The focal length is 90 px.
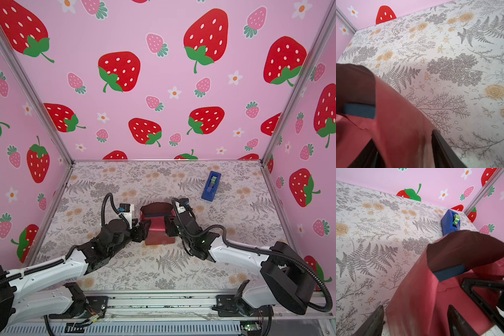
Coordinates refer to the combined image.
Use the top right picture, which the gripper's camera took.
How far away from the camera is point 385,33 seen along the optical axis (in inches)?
17.51

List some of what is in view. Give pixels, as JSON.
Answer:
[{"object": "gift box", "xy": [359, 110]}]

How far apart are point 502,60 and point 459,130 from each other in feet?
0.561

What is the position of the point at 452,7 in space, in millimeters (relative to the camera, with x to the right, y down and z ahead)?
(117, -266, 363)

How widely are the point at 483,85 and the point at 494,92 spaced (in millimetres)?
22

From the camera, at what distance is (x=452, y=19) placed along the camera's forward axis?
13.25 inches

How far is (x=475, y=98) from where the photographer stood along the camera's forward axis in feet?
0.692

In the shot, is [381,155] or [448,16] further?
[448,16]

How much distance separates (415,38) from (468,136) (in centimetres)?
32.1

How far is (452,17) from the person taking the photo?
0.339m

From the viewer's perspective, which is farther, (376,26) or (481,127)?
(376,26)

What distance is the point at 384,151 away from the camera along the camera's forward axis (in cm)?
6.6

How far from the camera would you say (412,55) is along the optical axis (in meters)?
0.318

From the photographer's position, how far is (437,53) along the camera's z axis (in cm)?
29.1

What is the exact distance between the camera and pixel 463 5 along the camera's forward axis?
0.348 meters

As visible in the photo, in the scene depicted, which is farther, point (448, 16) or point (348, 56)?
point (348, 56)

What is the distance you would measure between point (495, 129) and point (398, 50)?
33.6 cm

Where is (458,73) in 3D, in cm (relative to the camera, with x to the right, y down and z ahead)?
(9.3, -2.5, 24.5)
